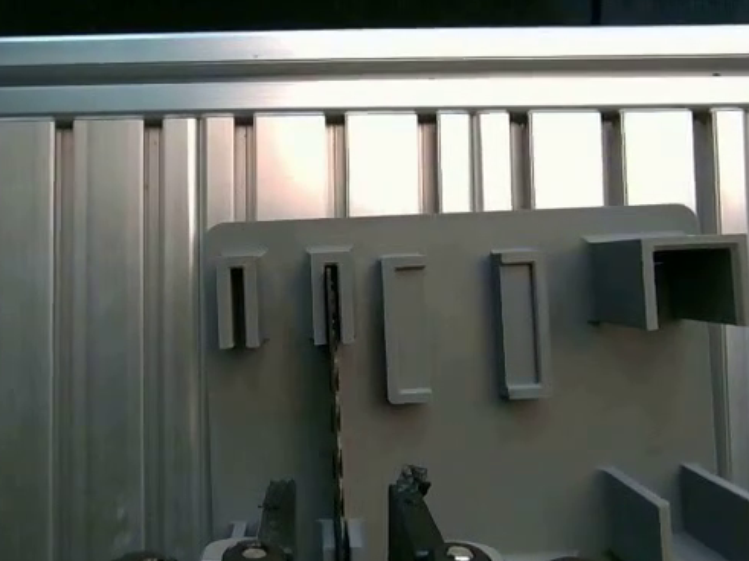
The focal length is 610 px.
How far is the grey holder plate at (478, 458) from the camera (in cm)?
25.6
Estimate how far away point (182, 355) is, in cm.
25.8
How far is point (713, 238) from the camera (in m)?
0.22
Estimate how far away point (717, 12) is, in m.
1.05
